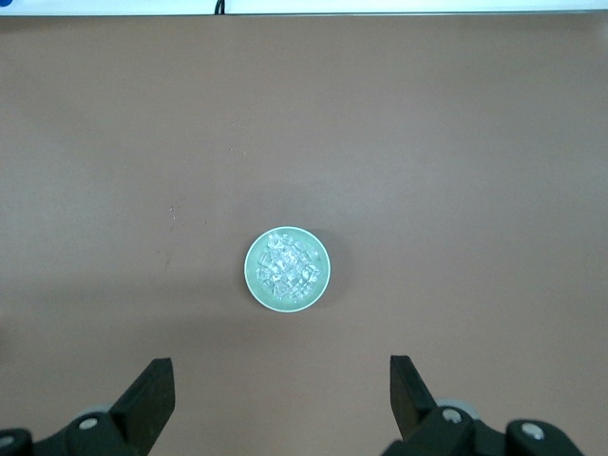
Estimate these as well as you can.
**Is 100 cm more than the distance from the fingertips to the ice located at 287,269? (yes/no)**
yes

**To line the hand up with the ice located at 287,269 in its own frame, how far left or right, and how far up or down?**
1.6 cm to the left, 5.7 cm down

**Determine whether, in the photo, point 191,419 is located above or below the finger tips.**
below

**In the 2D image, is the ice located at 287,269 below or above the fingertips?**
above

